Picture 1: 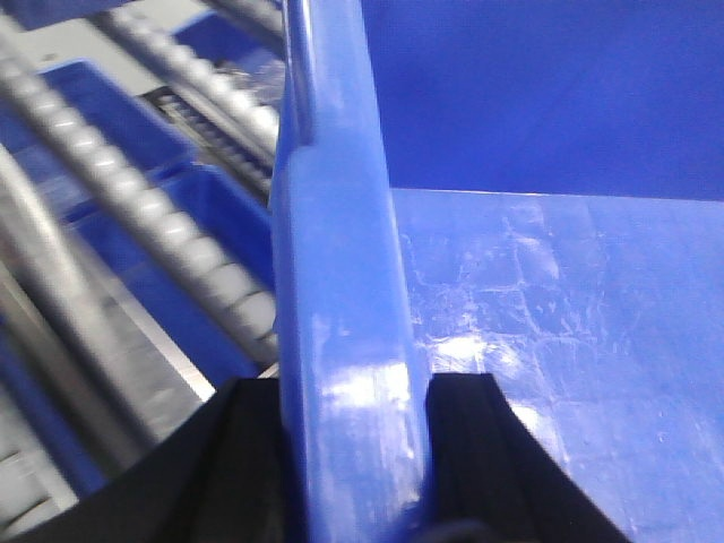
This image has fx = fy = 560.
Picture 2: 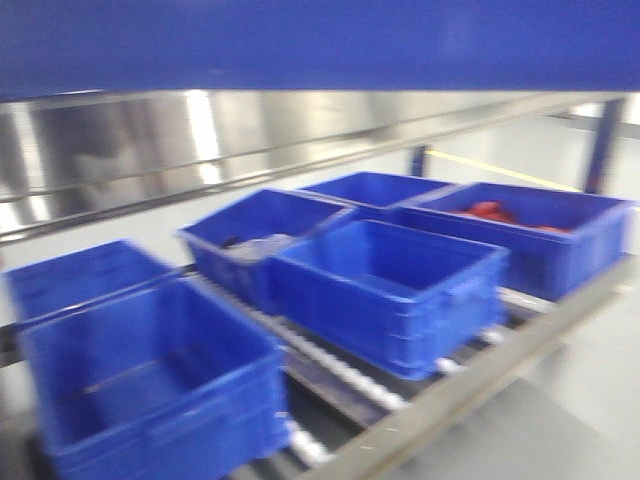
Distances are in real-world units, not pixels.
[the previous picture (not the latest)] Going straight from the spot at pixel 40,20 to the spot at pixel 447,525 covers 58.4 centimeters.
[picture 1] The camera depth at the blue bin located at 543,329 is 30.2 centimeters.
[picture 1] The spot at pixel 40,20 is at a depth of 51.6 centimeters.
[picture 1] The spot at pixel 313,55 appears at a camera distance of 13.6 centimeters.
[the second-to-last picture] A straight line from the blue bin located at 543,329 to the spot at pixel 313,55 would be 22.0 centimeters long.
